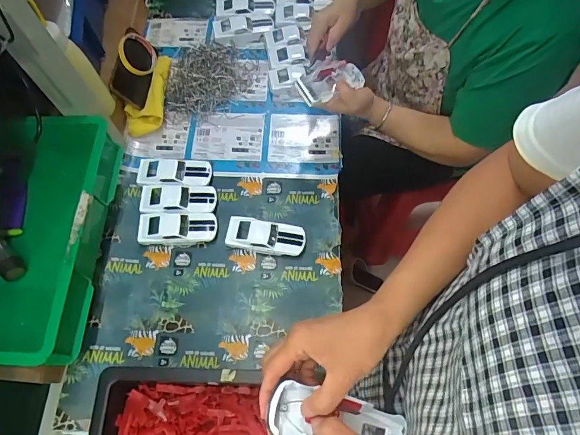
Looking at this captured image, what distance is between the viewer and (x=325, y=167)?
750 millimetres

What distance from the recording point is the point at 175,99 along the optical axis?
78.5 centimetres

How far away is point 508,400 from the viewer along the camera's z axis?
200 mm

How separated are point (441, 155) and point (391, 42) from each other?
0.257m

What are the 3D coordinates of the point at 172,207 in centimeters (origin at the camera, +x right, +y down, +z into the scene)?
(-20.1, -1.7, 68.7)

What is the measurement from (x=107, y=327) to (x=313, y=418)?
1.316ft

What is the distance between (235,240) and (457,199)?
36.9cm

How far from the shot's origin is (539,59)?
1.845ft

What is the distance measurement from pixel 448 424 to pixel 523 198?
0.745 ft

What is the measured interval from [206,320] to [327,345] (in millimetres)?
332

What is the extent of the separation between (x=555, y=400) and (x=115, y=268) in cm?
62.9

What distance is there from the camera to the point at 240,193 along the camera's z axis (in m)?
0.730

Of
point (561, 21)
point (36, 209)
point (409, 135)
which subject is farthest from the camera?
point (409, 135)

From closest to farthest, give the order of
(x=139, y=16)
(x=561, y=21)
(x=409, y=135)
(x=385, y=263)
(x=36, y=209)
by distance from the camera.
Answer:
(x=561, y=21)
(x=36, y=209)
(x=409, y=135)
(x=139, y=16)
(x=385, y=263)

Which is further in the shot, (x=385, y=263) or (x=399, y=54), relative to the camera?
(x=385, y=263)

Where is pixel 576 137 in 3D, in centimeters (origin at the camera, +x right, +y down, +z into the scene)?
(18.2, -5.1, 25.7)

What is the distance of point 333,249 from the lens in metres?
0.684

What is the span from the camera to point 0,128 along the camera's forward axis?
23.73 inches

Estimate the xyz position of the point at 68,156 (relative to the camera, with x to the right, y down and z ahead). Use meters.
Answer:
(-0.345, -0.095, 0.625)

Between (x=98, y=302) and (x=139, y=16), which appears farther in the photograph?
(x=139, y=16)

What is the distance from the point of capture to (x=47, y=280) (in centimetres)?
60.6

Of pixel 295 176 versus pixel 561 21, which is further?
pixel 295 176

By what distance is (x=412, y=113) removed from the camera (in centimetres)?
71.5
